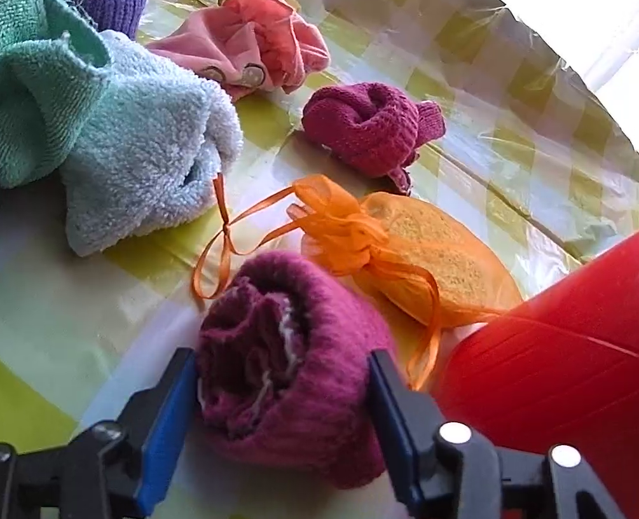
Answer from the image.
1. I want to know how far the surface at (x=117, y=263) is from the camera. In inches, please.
5.2 in
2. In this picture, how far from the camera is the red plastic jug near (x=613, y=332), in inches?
3.8 in
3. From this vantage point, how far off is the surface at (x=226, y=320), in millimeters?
116 mm
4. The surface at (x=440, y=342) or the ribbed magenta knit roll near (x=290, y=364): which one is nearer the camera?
the ribbed magenta knit roll near (x=290, y=364)
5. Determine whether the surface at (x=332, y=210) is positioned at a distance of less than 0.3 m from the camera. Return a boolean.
true
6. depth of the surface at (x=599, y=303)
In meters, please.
0.110 m
